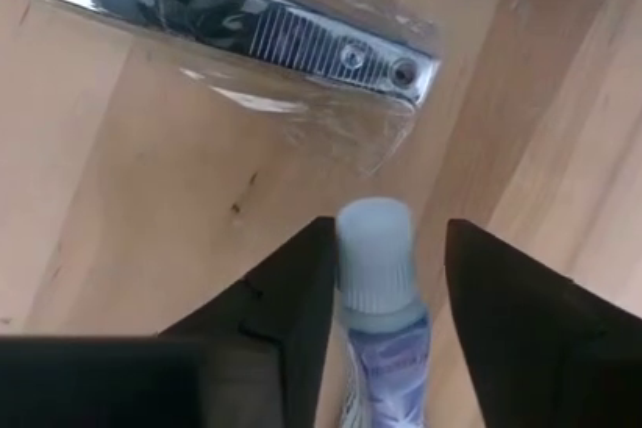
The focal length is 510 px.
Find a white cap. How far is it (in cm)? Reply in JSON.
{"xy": [377, 277], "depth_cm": 9.8}
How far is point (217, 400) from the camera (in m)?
0.039
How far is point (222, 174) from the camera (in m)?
0.115
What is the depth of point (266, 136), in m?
0.114
